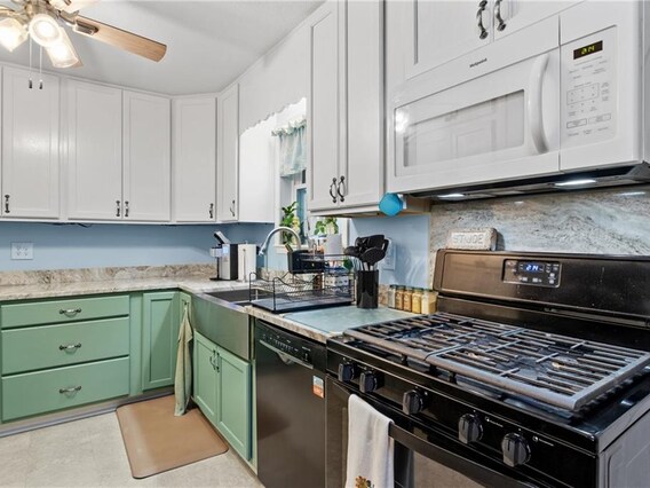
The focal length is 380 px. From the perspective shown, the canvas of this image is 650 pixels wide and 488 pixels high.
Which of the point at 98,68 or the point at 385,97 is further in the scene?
the point at 98,68

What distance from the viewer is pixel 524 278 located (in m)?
1.30

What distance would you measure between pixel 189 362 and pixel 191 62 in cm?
208

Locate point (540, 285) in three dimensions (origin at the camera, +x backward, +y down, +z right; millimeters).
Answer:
(-1252, 136, 704)

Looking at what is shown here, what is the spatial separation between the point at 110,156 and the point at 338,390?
272 centimetres

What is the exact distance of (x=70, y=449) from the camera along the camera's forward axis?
2.26 meters

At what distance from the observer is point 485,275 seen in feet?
4.62

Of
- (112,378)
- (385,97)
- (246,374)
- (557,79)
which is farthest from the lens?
(112,378)

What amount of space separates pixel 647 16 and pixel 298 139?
2161 millimetres

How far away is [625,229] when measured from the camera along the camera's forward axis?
1144 mm

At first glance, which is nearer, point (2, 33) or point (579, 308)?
point (579, 308)

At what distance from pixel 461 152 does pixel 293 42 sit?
141cm

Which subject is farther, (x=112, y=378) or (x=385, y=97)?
(x=112, y=378)

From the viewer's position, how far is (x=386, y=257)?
1.95m

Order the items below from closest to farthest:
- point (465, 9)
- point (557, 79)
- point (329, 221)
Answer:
1. point (557, 79)
2. point (465, 9)
3. point (329, 221)

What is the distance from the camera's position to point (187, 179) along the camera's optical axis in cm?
325

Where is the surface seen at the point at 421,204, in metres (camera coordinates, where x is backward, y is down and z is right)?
(-1.66, -0.17, 0.42)

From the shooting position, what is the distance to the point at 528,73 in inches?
40.4

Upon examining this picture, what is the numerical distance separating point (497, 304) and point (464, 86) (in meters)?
0.75

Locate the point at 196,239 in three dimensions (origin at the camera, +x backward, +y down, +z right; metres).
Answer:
(-3.65, -0.04, -1.24)

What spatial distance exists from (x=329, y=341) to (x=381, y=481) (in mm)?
433

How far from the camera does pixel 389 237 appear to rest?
76.3 inches

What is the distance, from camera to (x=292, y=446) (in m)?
1.54
